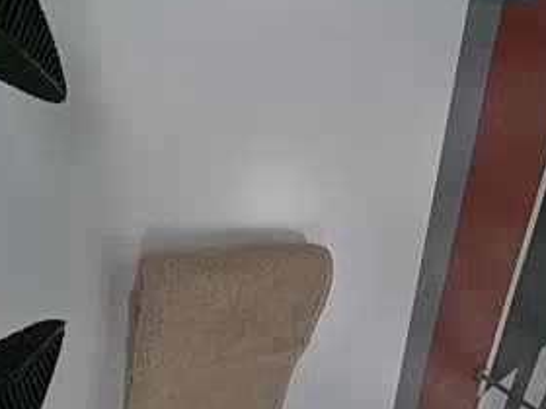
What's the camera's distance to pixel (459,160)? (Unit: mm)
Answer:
2035 mm or so.
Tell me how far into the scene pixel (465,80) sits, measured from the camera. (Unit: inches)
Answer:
The depth is 73.2 in.
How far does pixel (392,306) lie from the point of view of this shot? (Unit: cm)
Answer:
That's 51.3 cm.
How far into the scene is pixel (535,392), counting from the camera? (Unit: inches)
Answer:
Around 161.3 in.
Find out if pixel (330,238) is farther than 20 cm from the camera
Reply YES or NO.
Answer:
YES
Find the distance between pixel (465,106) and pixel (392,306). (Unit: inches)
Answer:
Straight line: 65.4 in.
